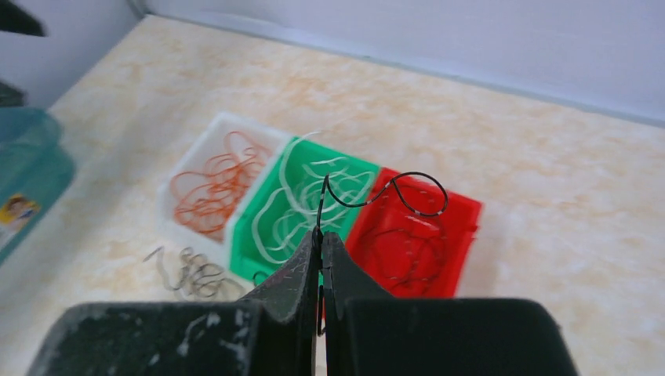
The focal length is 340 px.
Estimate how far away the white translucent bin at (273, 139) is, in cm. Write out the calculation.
Physical size ≈ 18.6 cm
Opposite edges: (184, 246), (247, 118)
Size in pixels = √((247 - 184)² + (246 - 118)²) = 143 px
Depth = focal length · physical size / size in pixels = 340 · 18.6 / 143 = 44.2 cm
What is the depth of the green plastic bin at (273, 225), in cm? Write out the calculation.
Physical size ≈ 17.8 cm
Opposite edges: (255, 277), (340, 152)
Size in pixels = √((340 - 255)² + (277 - 152)²) = 151 px
Depth = focal length · physical size / size in pixels = 340 · 17.8 / 151 = 40.1 cm
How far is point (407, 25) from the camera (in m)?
0.560
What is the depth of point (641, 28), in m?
0.426
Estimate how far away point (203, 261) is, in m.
0.449
